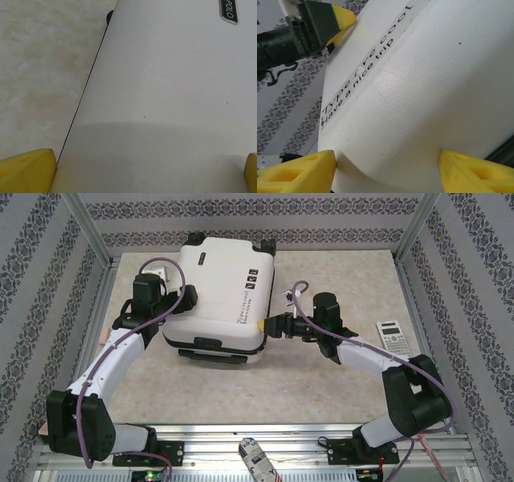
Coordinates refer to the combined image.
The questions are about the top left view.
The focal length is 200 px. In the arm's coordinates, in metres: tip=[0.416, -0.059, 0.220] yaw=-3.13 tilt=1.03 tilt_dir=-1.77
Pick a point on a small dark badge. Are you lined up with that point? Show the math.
Small dark badge: at (228, 1)
Where the gripper would land if lowered vertically: (151, 162)
Error right in the picture: about 0.054 m
Error up in the picture: about 0.117 m
Picture right, in the arm's axes = (cos(yaw), sin(yaw)) = (cos(-3.13), sin(-3.13)) = (-1.000, -0.012)
Picture up, in the arm's axes = (-sin(yaw), cos(yaw)) = (0.012, -1.000)
Move = error right * picture right + error up * picture up = 0.054 * (-1.000, -0.012) + 0.117 * (0.012, -1.000) = (-0.053, -0.118) m
New position = tip + move = (0.416, -0.059) + (-0.053, -0.118) = (0.363, -0.177) m
Length of the move = sqrt((-0.053)^2 + (-0.118)^2) = 0.129 m
Lined up (within 0.02 m)? 0.129 >= 0.02, so no
